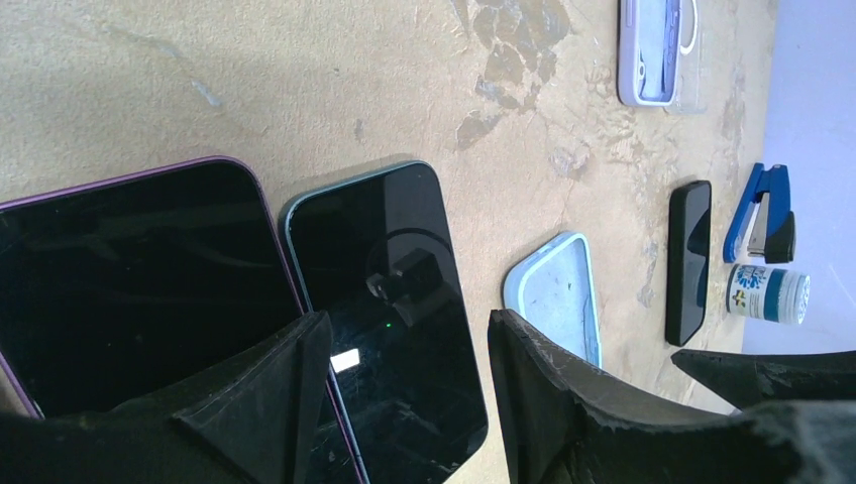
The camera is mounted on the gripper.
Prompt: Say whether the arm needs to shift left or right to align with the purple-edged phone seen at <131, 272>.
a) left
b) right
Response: a

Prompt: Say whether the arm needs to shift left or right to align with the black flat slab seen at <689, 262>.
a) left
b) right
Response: b

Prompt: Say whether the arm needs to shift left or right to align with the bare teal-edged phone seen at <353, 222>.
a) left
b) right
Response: a

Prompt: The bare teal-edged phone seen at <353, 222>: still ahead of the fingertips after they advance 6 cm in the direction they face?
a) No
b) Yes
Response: a

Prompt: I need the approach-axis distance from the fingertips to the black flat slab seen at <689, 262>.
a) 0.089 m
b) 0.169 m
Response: b

